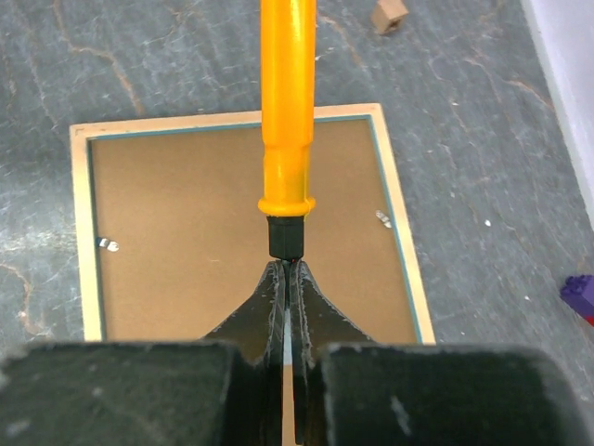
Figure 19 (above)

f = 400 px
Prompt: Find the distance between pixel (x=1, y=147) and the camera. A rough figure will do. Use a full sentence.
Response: From the lens, pixel (x=1, y=147) is about 39 cm away.

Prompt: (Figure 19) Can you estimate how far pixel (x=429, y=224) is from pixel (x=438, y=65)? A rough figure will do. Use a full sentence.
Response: As the crow flies, pixel (x=438, y=65) to pixel (x=429, y=224) is 22 cm.

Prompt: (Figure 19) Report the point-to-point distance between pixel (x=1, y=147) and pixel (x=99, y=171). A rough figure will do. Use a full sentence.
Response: The distance separating pixel (x=1, y=147) and pixel (x=99, y=171) is roughly 10 cm.

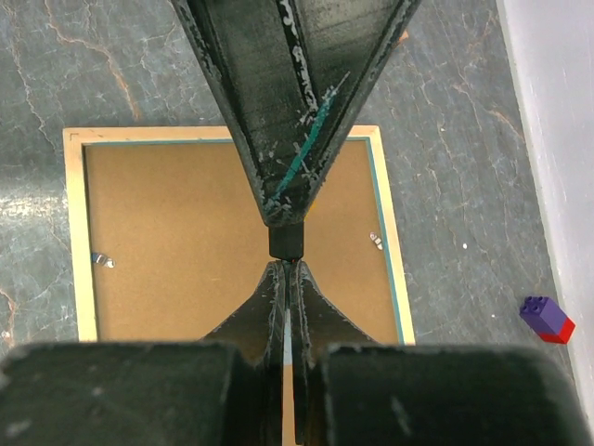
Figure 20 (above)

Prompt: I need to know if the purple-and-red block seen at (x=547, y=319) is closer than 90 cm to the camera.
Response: yes

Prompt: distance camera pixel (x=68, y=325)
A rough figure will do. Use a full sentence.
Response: The camera is separated from pixel (x=68, y=325) by 35 cm.

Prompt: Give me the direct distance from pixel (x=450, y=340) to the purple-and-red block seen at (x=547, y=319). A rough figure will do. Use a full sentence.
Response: The estimated distance from the purple-and-red block seen at (x=547, y=319) to pixel (x=450, y=340) is 14 cm.

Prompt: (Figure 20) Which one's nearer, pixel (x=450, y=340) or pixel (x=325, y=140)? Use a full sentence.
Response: Pixel (x=450, y=340) and pixel (x=325, y=140) differ in depth, and the closer of them is pixel (x=325, y=140).

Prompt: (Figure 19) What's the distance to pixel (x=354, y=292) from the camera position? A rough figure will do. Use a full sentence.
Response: The scene depth at pixel (x=354, y=292) is 42 cm.

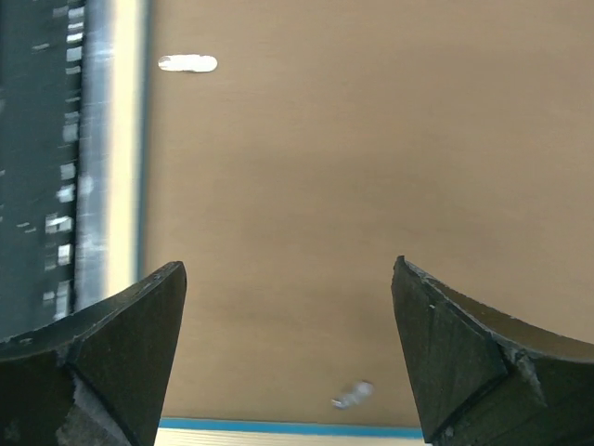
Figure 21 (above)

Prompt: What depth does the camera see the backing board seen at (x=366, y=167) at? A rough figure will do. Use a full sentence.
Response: From the viewpoint of this photo, the backing board seen at (x=366, y=167) is 21 cm away.

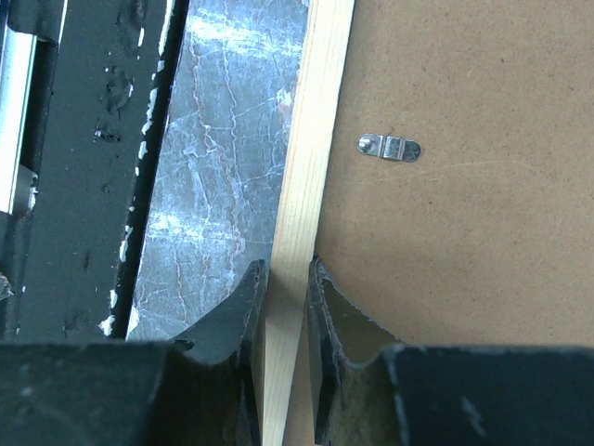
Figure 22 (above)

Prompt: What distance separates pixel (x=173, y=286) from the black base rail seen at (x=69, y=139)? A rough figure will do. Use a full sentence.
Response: The distance from pixel (x=173, y=286) to the black base rail seen at (x=69, y=139) is 7 cm.

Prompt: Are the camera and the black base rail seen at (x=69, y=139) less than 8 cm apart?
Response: no

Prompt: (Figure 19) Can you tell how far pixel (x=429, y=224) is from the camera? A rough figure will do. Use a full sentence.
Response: The estimated depth of pixel (x=429, y=224) from the camera is 47 cm.

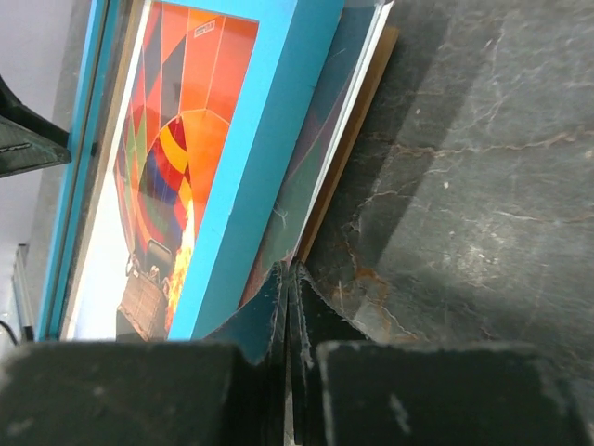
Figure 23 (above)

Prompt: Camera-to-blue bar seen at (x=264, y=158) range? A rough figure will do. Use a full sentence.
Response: Relative to the camera, the blue bar seen at (x=264, y=158) sits at a depth of 15 cm.

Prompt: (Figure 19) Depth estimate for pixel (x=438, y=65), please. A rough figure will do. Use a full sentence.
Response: Pixel (x=438, y=65) has a depth from the camera of 52 cm.

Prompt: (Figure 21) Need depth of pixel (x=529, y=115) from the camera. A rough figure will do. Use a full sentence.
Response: The range from the camera to pixel (x=529, y=115) is 22 cm.

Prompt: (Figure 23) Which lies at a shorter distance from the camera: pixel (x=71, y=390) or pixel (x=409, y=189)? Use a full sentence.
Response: Comparing pixel (x=71, y=390) with pixel (x=409, y=189), the nearer to the camera is pixel (x=71, y=390).

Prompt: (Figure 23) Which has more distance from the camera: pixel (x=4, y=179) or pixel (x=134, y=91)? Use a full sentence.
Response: Of the pair pixel (x=134, y=91) and pixel (x=4, y=179), the one farther out is pixel (x=4, y=179).

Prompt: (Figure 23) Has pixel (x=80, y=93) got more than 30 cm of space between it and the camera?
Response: yes

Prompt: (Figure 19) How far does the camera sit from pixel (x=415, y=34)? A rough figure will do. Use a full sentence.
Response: The distance between the camera and pixel (x=415, y=34) comes out to 53 cm.

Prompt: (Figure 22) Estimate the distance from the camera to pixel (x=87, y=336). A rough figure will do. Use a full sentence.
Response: Pixel (x=87, y=336) is at a depth of 17 cm.

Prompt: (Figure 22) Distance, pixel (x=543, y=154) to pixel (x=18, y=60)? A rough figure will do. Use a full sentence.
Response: Taking depth into account, pixel (x=543, y=154) and pixel (x=18, y=60) are 20 cm apart.

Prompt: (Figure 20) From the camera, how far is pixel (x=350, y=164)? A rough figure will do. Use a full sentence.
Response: The distance between the camera and pixel (x=350, y=164) comes out to 47 cm.

